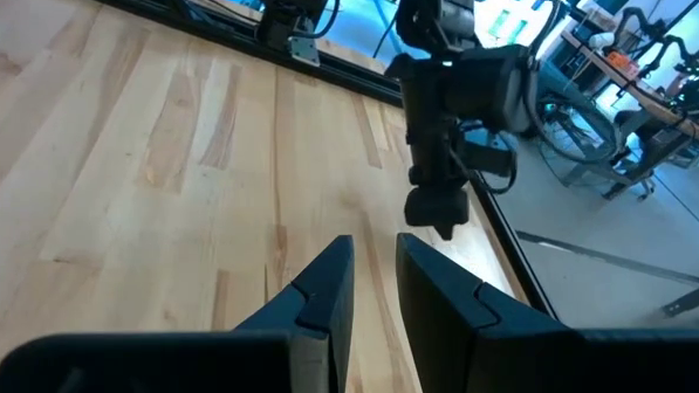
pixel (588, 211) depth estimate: 127 inches.
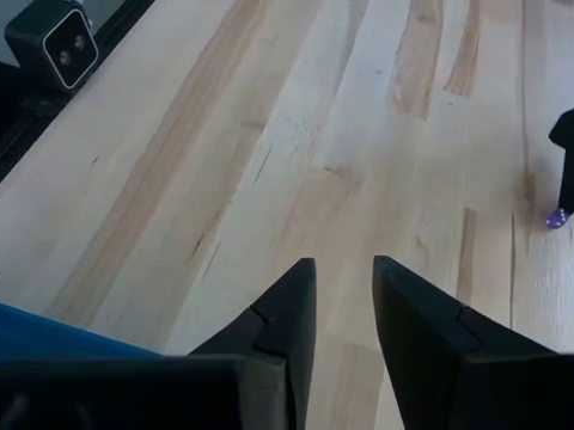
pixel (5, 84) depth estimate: 12 inches.
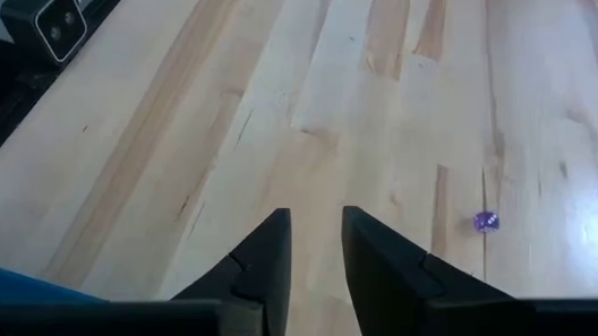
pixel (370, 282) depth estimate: 3 inches.
